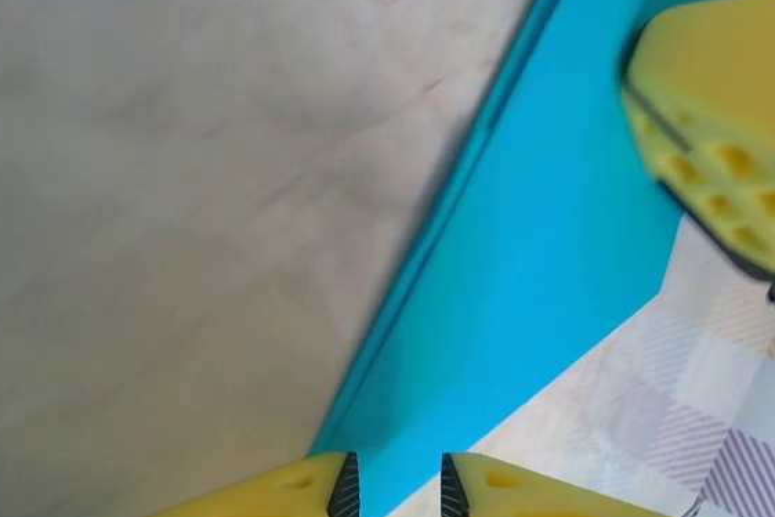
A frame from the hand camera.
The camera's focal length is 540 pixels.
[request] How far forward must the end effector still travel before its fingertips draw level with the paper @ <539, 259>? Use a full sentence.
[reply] The along-axis distance from the fingertips to the paper @ <539, 259> works out to 1.5 inches.
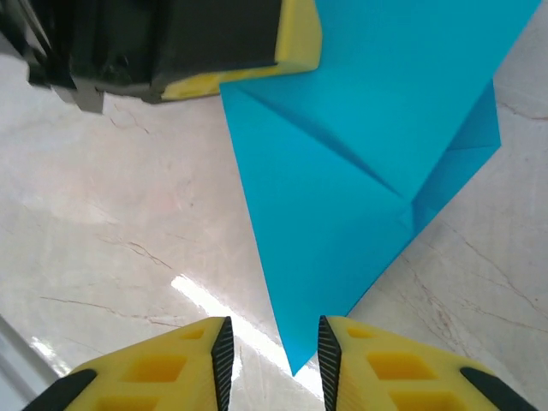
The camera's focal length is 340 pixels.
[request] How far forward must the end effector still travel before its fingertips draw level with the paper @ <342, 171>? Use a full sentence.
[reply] The along-axis distance from the fingertips to the paper @ <342, 171> works out to 2.1 inches.
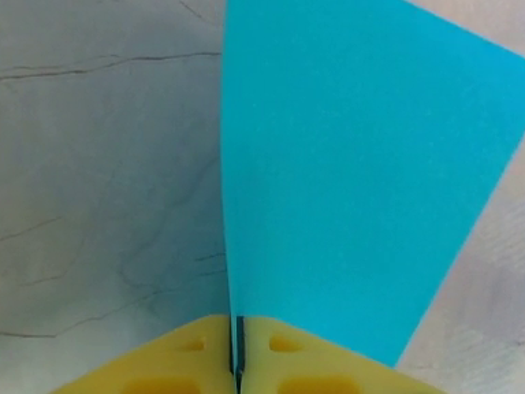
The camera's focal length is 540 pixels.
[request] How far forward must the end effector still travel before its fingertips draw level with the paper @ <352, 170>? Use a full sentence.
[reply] The along-axis distance from the fingertips to the paper @ <352, 170> works out to 1.8 inches.
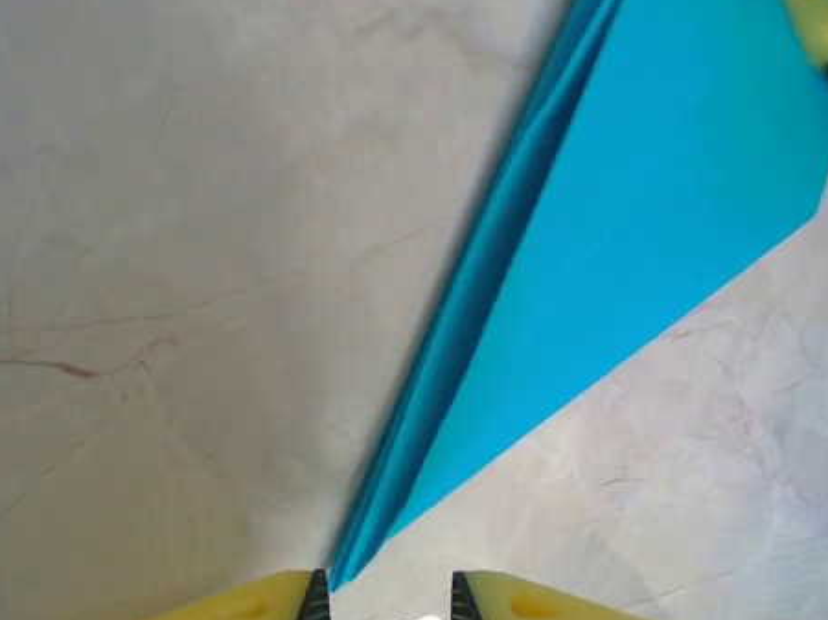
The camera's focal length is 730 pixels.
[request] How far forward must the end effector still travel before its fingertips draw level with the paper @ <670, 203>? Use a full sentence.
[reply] The along-axis distance from the fingertips to the paper @ <670, 203> works out to 2.3 inches.
